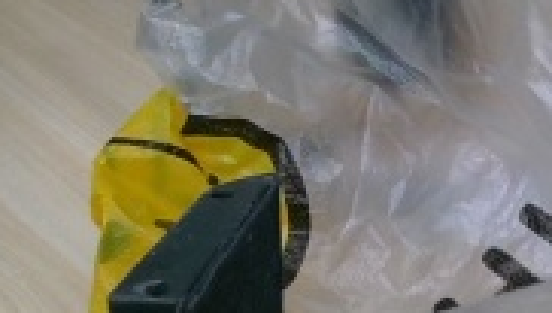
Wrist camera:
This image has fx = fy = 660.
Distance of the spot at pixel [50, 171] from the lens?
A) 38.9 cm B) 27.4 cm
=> B
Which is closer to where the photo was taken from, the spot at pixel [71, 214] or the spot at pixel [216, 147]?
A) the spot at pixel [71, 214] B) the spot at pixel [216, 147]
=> B
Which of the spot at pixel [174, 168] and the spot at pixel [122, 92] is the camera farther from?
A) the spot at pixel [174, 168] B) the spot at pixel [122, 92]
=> B
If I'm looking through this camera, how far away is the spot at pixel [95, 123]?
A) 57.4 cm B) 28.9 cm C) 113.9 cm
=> B
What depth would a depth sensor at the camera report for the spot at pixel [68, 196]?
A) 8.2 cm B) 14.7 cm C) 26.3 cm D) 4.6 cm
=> C
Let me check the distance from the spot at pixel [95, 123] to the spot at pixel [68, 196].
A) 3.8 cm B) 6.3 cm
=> A
